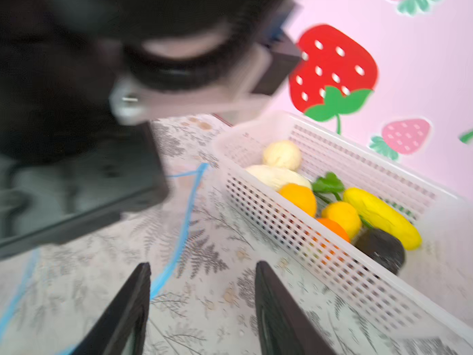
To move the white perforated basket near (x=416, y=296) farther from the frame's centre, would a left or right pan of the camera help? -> left
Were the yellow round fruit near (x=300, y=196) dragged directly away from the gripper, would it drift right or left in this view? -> right
